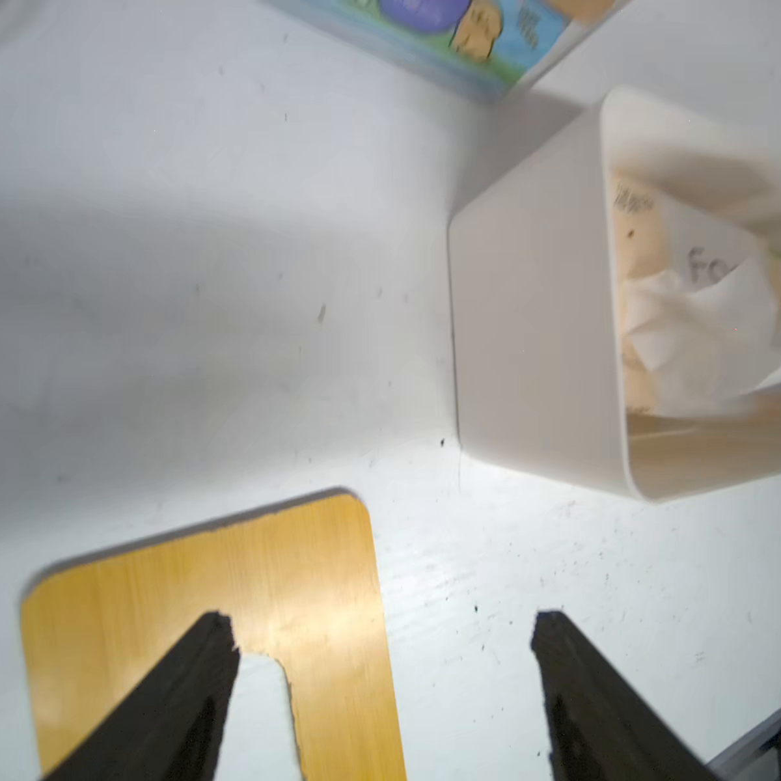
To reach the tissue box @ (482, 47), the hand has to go right.
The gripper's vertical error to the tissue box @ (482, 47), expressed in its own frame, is 12.6 centimeters up.
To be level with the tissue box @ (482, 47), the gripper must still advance 18.8 centimeters.
